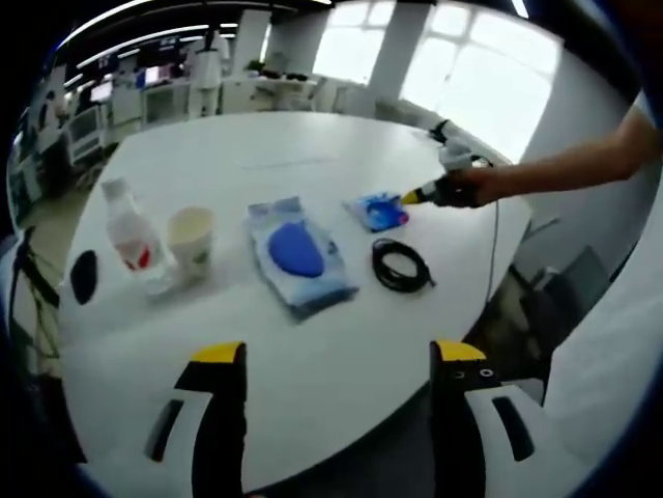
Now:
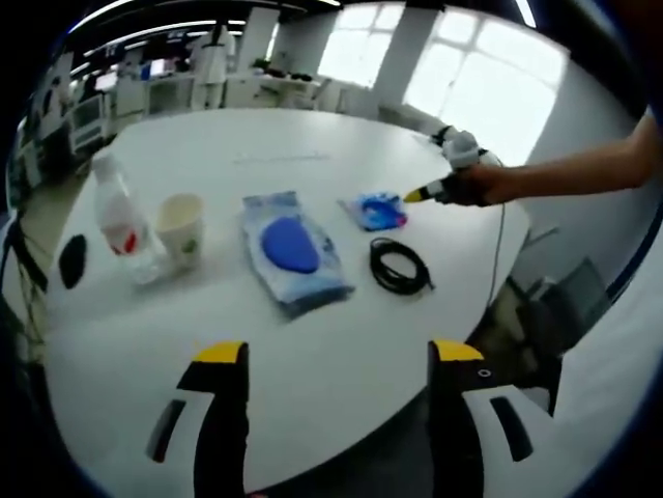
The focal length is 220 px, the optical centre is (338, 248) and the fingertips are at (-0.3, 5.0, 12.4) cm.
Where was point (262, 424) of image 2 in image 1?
[264, 423]
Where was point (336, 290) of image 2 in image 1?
[341, 291]
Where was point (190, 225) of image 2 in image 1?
[201, 238]
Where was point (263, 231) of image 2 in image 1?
[270, 238]
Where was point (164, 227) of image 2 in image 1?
[175, 240]
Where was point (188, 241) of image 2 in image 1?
[200, 253]
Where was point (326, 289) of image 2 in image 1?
[332, 291]
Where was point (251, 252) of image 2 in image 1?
[259, 258]
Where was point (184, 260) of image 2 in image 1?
[196, 271]
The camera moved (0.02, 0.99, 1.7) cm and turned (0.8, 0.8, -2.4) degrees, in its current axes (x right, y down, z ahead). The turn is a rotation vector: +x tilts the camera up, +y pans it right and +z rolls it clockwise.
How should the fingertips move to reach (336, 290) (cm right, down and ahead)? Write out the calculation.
Same point in image 1: (341, 291)
Lens distortion: small
Without the rotation = (341, 291) rotated by (-0.8, -0.8, 2.4) degrees = (336, 294)
Shift in y = 294 - 290 = 4 px, too small to triangulate
Depth ≈ 28.1 cm
Right of the camera = (x - centre x) * depth / focal length = (336 - 338) * 28.1 / 220 = -0.3 cm
Down from the camera = (y - centre y) * depth / focal length = (290 - 248) * 28.1 / 220 = 5.4 cm
From the fingertips = (right, down, depth) - fingertips = (-0.3, 5.4, 28.1) - (-0.3, 5.0, 12.4) = (0.0, 0.4, 15.7) cm
Would the fingertips close on that exact spot? no
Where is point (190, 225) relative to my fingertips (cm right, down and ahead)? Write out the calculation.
Same point in image 1: (201, 238)
Lens distortion: too large to triangulate
Depth ≈ 20.1 cm
Right of the camera ≈ -16.3 cm
Down from the camera ≈ -2.5 cm
From the fingertips = (right, down, depth) - fingertips = (-16.3, -2.5, 20.1) - (-0.3, 5.0, 12.4) = (-16.0, -7.5, 7.7) cm
Would the fingertips close on that exact spot? no
